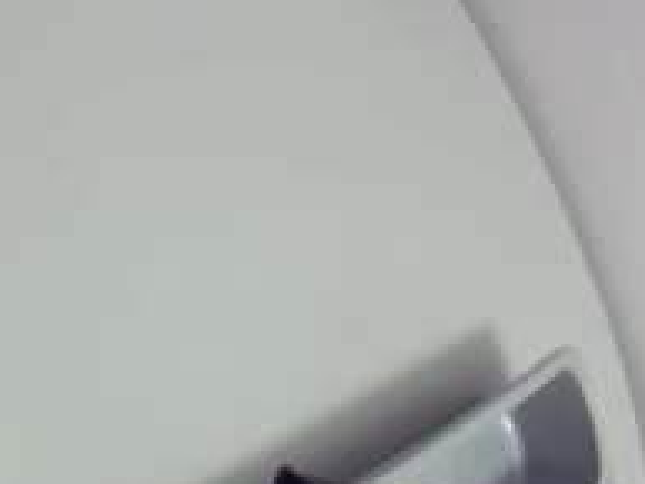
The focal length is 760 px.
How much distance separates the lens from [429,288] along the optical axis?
457 millimetres

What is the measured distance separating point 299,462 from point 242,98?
18.7cm

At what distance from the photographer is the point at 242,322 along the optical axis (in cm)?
33.9

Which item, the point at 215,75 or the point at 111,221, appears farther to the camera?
the point at 215,75

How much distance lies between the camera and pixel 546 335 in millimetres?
552

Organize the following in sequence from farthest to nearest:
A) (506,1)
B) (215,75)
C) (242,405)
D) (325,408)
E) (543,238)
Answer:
(506,1) > (543,238) > (215,75) > (325,408) > (242,405)

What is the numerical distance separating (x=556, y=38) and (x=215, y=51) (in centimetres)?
37.4

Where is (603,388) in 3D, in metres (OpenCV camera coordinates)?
(0.243, 0.117, 0.607)

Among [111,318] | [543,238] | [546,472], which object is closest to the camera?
[111,318]

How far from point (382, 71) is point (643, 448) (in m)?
0.449

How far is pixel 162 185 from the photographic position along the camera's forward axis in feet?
1.094

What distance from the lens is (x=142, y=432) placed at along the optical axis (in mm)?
281

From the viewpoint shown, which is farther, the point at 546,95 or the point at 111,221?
the point at 546,95

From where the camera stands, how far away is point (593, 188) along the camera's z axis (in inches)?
25.92

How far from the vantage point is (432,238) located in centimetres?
47.8

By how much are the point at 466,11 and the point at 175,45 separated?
37.6cm

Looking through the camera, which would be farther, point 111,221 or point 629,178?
point 629,178

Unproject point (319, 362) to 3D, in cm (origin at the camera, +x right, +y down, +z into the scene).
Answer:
(-0.1, 5.8, 36.6)

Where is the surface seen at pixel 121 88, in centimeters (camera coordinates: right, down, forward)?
(-9.0, -7.2, 33.7)

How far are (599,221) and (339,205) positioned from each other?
346 millimetres

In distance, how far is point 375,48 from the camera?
517mm

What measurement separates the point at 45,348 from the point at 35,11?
15.8 centimetres

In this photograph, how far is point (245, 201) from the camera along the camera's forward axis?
368 mm
